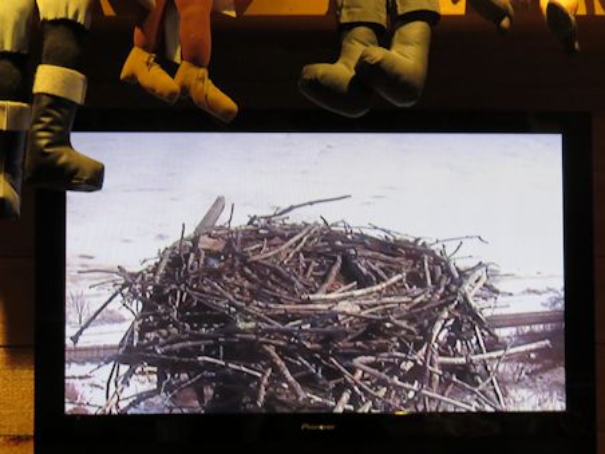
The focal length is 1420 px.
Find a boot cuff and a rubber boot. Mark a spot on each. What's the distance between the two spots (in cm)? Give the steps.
Boot cuff: pixel (60, 83), depth: about 216.1 cm
Rubber boot: pixel (56, 134), depth: about 214.8 cm
Offset across the image: about 7.9 cm
Depth offset = 216.1 - 214.8 = 1.3 cm
Total distance = sqrt(offset across the image^2 + depth offset^2) = sqrt(7.9^2 + 1.3^2) = 8.0 cm
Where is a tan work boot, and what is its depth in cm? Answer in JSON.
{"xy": [341, 77], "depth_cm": 215.7}
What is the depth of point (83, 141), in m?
2.695
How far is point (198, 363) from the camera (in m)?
2.661
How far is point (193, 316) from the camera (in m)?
2.673
